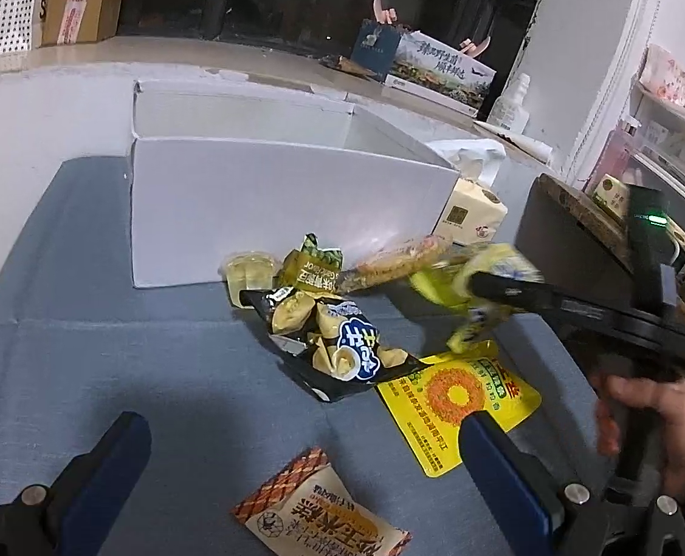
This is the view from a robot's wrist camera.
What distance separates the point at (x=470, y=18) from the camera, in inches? 36.5 inches
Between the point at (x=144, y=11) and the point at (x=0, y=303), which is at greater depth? the point at (x=144, y=11)
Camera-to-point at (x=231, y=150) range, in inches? 8.8 inches
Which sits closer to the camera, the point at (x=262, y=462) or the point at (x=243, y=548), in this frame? the point at (x=243, y=548)
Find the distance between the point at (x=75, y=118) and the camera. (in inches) 14.1 inches
